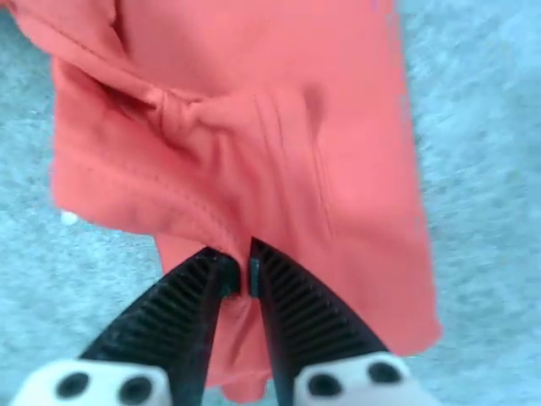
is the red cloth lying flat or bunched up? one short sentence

The red cloth is bunched up and creased where it's pinched.

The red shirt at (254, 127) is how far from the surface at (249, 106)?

0.3in

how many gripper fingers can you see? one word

Two

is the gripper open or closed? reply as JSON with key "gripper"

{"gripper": "closed"}

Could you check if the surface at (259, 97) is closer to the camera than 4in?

no

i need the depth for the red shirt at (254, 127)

5.7in

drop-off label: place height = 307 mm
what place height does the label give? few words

307 mm

